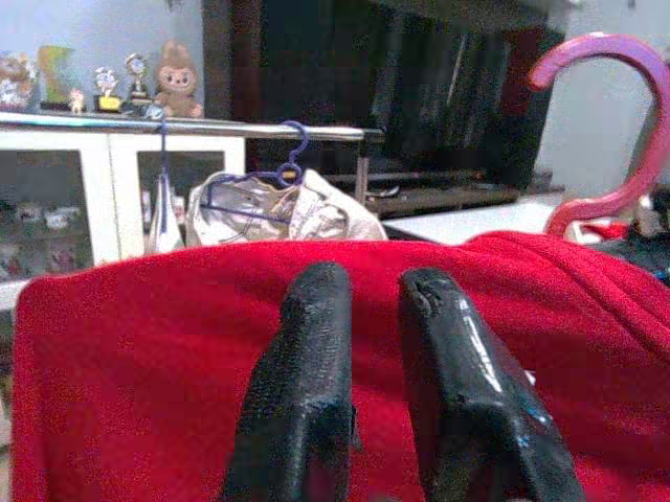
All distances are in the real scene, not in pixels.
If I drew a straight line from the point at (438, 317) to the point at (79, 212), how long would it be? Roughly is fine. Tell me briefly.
Close to 1115mm.
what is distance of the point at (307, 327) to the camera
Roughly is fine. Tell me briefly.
Roughly 68mm.
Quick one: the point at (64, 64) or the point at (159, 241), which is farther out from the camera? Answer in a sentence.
The point at (64, 64) sits farther back.
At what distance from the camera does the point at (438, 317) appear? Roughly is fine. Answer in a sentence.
The point at (438, 317) sits about 71mm away.
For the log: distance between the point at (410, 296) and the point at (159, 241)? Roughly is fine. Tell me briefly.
roughly 584mm
